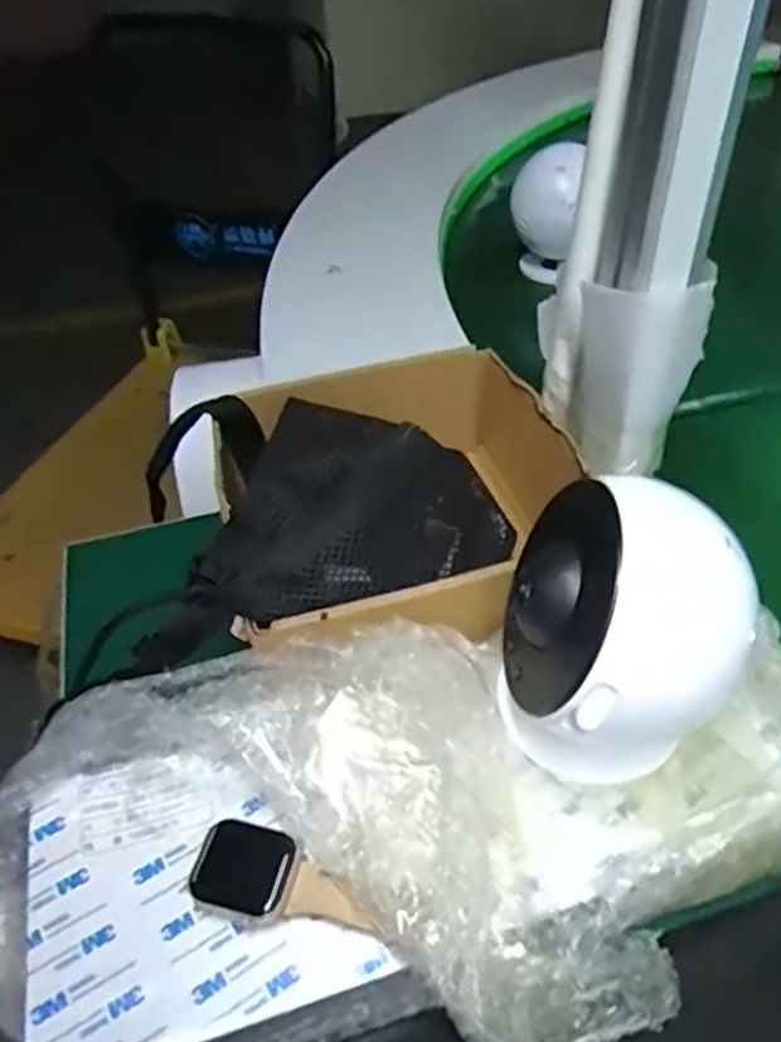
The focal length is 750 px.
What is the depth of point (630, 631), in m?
0.269
